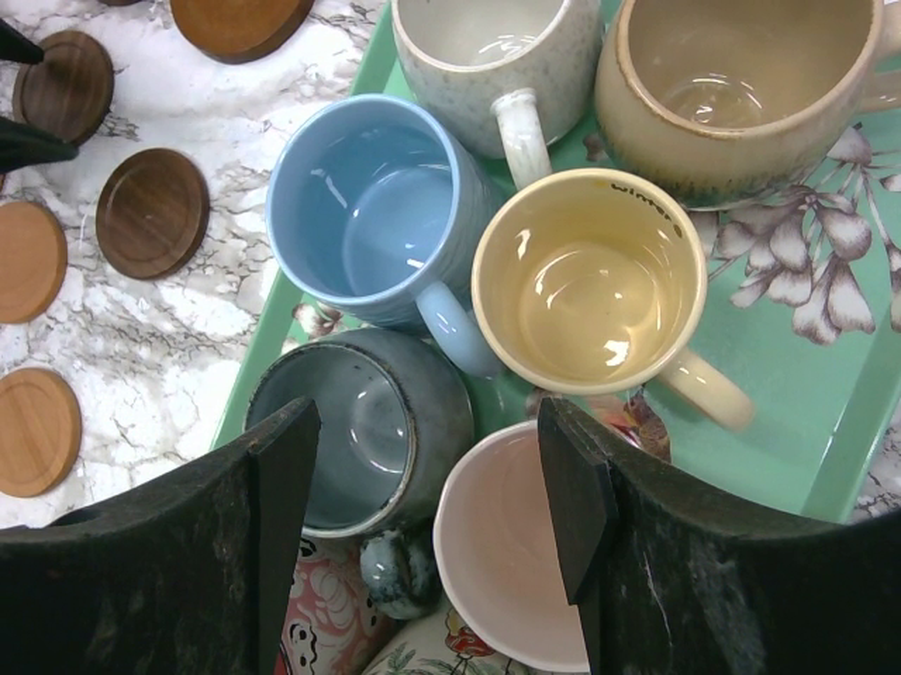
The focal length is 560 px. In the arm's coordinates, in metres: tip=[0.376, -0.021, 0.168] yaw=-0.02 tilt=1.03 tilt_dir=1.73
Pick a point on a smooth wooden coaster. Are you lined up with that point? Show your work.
Smooth wooden coaster: pixel (38, 407)
Spot straight below the gripper: (515, 406)
Error right in the image ~ -0.334 m
Error up in the image ~ 0.000 m
Image right, in the arm's axes = (cos(yaw), sin(yaw)) = (cos(-0.02), sin(-0.02)) = (1.000, -0.020)
Image up, in the arm's axes = (-sin(yaw), cos(yaw)) = (0.020, 1.000)
Move = error right * image right + error up * image up = -0.334 * (1.000, -0.020) + 0.000 * (0.020, 1.000) = (-0.334, 0.007) m
Goal = tip + move = (0.376, -0.021) + (-0.334, 0.007) = (0.042, -0.014) m
Distance to move = sqrt((-0.334)**2 + 0.007**2) = 0.334 m
Lined up (within 0.02 m)? 0.334 >= 0.02, so no
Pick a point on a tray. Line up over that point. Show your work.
Tray: pixel (805, 338)
Spot straight below the gripper: (515, 406)
Error right in the image ~ 0.139 m
Error up in the image ~ 0.031 m
Image right, in the arm's axes = (cos(yaw), sin(yaw)) = (cos(-0.02), sin(-0.02)) = (1.000, -0.020)
Image up, in the arm's axes = (-sin(yaw), cos(yaw)) = (0.020, 1.000)
Move = error right * image right + error up * image up = 0.139 * (1.000, -0.020) + 0.031 * (0.020, 1.000) = (0.140, 0.028) m
Goal = tip + move = (0.376, -0.021) + (0.140, 0.028) = (0.516, 0.007) m
Distance to move = sqrt(0.140**2 + 0.028**2) = 0.143 m
Lined up before the move (within 0.02 m)? 0.143 >= 0.02, so no
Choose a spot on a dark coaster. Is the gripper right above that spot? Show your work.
Dark coaster: pixel (155, 197)
Spot straight below the gripper: (515, 406)
Error right in the image ~ -0.238 m
Error up in the image ~ 0.139 m
Image right, in the arm's axes = (cos(yaw), sin(yaw)) = (cos(-0.02), sin(-0.02)) = (1.000, -0.020)
Image up, in the arm's axes = (-sin(yaw), cos(yaw)) = (0.020, 1.000)
Move = error right * image right + error up * image up = -0.238 * (1.000, -0.020) + 0.139 * (0.020, 1.000) = (-0.235, 0.144) m
Goal = tip + move = (0.376, -0.021) + (-0.235, 0.144) = (0.141, 0.123) m
Distance to move = sqrt((-0.235)**2 + 0.144**2) = 0.276 m
Lined up (within 0.02 m)? 0.276 >= 0.02, so no
